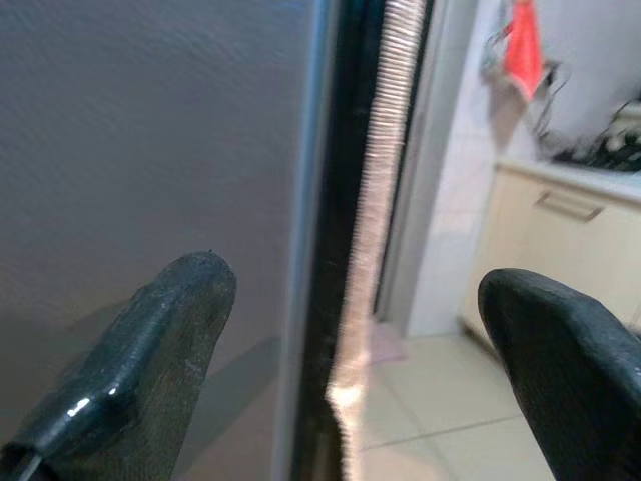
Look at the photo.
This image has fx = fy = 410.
Question: Which sits in front relative to the camera, the spot at pixel (134, 68) or the spot at pixel (554, 453)?
Answer: spot at pixel (554, 453)

Question: Which sits in front relative to the camera, the spot at pixel (131, 256) or the spot at pixel (85, 84)?
Answer: spot at pixel (85, 84)

Question: At what distance from the camera does the spot at pixel (326, 108) appear, in centimetres?
Answer: 14.5

Question: Which object, the spot at pixel (573, 370) or the spot at pixel (103, 166), has more distance to the camera?
Answer: spot at pixel (103, 166)

